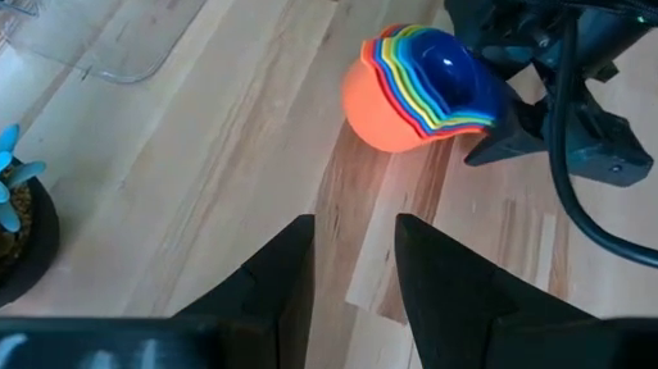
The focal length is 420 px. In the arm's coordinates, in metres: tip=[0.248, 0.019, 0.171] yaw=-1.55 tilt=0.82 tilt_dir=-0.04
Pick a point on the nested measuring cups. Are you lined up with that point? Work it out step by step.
Nested measuring cups: at (423, 90)
Where the gripper would land if lowered straight down: (323, 317)
Error right in the picture ≈ 0.058 m
Error up in the picture ≈ 0.121 m
Picture right, in the arm's axes = (cos(yaw), sin(yaw)) = (cos(-1.55), sin(-1.55)) = (0.021, -1.000)
Picture up, in the arm's axes = (-sin(yaw), cos(yaw)) = (1.000, 0.021)
Move = error right × picture right + error up × picture up = 0.058 × (0.021, -1.000) + 0.121 × (1.000, 0.021) = (0.122, -0.055) m
New position = tip + move = (0.248, 0.019) + (0.122, -0.055) = (0.370, -0.036) m
Distance to move = √(0.122² + (-0.055)²) = 0.134 m
Lined up (within 0.02 m)? 0.134 ≥ 0.02, so no
